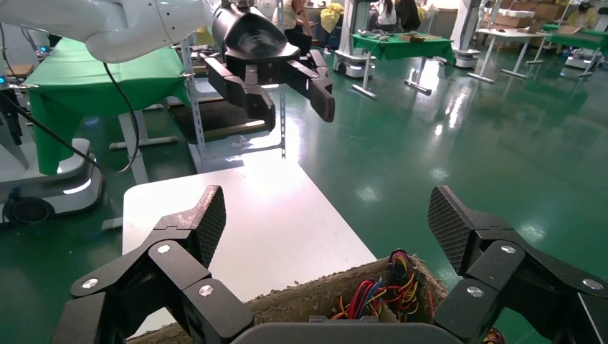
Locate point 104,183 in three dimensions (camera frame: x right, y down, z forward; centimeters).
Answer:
(-137.9, 5.2, 211.9)

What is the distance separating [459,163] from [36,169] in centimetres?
291.4

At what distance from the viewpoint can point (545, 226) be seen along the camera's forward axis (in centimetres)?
200.7

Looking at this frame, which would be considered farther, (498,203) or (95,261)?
(498,203)

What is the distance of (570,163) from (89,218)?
3.711 m

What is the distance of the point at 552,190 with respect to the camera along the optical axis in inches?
92.73

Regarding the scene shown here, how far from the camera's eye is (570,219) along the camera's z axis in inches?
82.06

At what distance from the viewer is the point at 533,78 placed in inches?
194.33

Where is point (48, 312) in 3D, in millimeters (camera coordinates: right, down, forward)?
(-1109, 588, 1332)

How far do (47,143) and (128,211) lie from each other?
2.265 feet

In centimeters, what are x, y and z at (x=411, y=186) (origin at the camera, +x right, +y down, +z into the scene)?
(76.8, 8.2, 229.0)

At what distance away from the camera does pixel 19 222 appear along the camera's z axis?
1.772 metres

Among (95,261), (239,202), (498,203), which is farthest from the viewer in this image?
(498,203)

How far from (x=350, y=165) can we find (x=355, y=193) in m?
0.375

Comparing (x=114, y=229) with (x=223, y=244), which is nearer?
(x=223, y=244)

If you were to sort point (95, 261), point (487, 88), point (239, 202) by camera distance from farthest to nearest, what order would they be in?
point (487, 88) → point (95, 261) → point (239, 202)

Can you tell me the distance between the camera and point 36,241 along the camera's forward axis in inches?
65.47

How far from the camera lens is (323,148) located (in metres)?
2.756

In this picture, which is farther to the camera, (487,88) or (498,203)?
(487,88)

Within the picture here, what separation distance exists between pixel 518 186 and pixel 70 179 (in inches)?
118.60

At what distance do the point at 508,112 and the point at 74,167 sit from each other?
13.806ft

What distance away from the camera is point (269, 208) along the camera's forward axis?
947mm

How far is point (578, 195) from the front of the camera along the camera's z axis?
91.44 inches
